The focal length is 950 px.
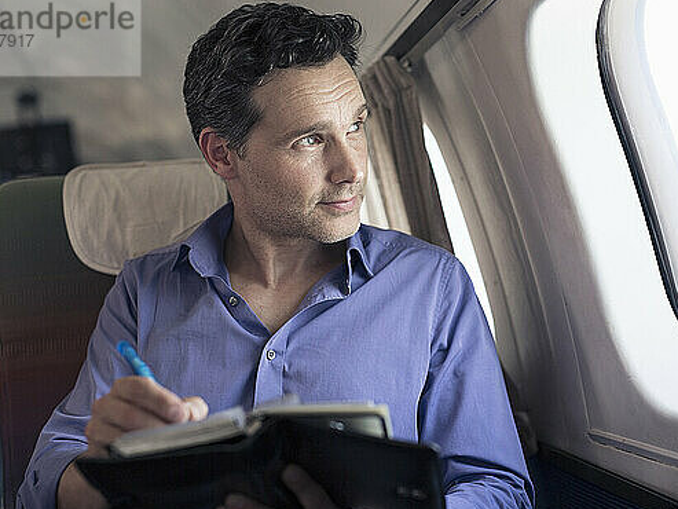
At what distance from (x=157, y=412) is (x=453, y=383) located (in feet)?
2.04

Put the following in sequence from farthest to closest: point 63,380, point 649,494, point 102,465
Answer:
point 63,380
point 649,494
point 102,465

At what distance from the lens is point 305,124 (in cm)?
171

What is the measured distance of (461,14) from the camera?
1.94m

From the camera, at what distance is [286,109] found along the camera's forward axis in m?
1.73

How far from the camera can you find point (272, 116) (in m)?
1.75

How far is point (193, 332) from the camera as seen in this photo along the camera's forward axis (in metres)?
1.77

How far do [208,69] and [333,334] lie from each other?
56 centimetres

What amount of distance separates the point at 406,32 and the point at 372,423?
1144mm

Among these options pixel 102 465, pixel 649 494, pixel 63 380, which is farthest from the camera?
pixel 63 380

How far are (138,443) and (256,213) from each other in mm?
732

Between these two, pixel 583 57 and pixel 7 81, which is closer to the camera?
pixel 583 57

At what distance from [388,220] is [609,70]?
0.72m

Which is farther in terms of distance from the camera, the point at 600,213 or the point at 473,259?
the point at 473,259

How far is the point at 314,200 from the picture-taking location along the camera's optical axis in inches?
68.2

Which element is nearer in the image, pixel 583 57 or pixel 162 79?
pixel 583 57

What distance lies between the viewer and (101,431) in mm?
1333

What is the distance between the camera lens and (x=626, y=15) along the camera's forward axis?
1.65m

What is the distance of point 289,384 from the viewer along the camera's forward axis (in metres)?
1.70

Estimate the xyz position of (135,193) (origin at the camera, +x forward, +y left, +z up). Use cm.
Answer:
(216, 46, 14)

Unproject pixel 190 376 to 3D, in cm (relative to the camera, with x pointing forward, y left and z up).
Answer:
(174, 27, -22)

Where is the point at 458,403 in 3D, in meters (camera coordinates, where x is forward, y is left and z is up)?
(1.67, -0.21, -0.26)

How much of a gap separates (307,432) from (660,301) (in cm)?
78
